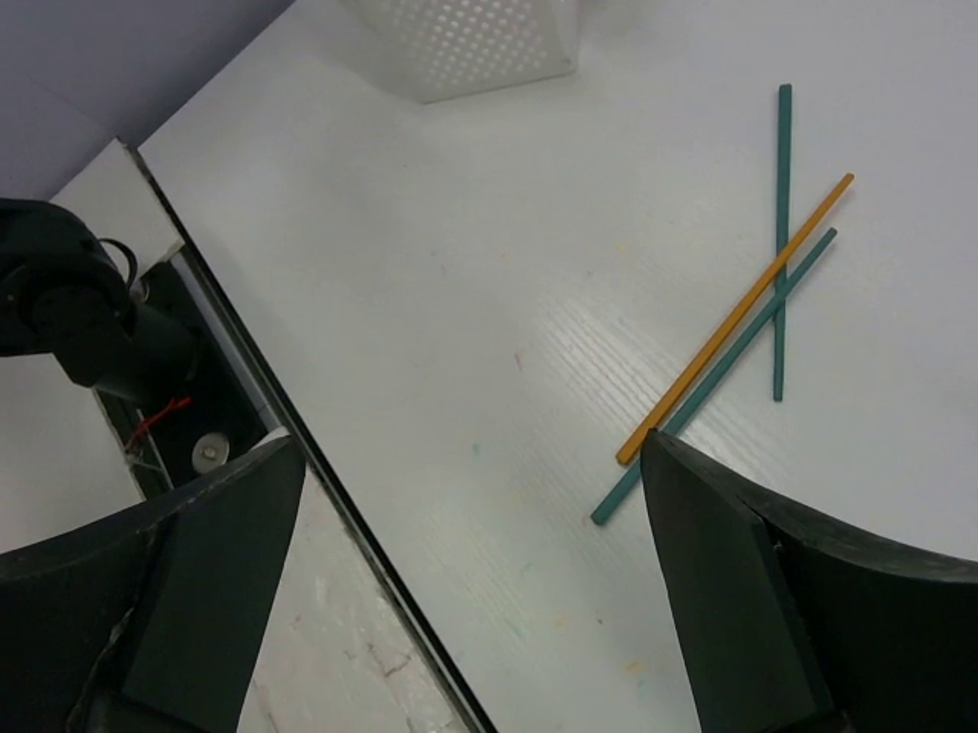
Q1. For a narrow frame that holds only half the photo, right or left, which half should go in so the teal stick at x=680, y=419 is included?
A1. Right

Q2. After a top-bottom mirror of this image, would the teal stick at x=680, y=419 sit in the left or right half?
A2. Right

